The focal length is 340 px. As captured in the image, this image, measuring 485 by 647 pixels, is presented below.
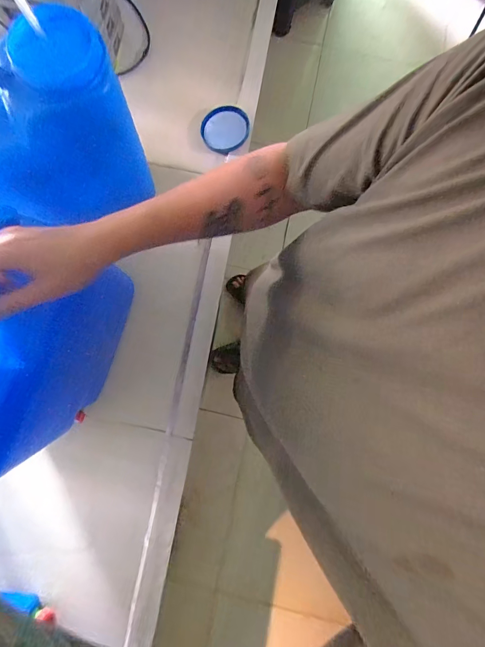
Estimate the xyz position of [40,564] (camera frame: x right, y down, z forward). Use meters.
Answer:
(-0.408, 0.467, 0.737)

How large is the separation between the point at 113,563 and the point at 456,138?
88.9 centimetres

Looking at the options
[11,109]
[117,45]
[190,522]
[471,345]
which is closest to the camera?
[471,345]

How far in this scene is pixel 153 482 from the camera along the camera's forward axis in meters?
0.772

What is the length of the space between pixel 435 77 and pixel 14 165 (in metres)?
0.533

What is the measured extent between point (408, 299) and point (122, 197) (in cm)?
60.2

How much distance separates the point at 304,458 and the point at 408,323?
16.2 centimetres

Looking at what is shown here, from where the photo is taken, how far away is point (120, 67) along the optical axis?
0.804 meters

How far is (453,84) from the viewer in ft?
0.664

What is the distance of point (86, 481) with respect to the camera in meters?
0.766

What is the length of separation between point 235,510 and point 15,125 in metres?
1.443

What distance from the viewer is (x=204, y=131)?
0.788m

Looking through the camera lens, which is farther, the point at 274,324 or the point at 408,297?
the point at 274,324

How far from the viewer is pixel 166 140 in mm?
778

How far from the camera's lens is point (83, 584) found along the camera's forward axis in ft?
2.430

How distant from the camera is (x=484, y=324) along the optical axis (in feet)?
0.600

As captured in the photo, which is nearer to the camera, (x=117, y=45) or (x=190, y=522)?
(x=117, y=45)

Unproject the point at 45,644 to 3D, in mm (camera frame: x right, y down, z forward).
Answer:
(-124, 193, 237)

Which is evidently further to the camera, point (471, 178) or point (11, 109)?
point (11, 109)

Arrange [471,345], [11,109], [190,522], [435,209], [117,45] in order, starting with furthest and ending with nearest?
[190,522] → [117,45] → [11,109] → [435,209] → [471,345]

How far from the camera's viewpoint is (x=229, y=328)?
158.4 centimetres

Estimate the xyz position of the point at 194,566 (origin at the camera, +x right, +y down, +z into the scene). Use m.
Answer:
(-0.186, 0.839, 1.373)

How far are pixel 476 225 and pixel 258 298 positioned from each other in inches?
13.31
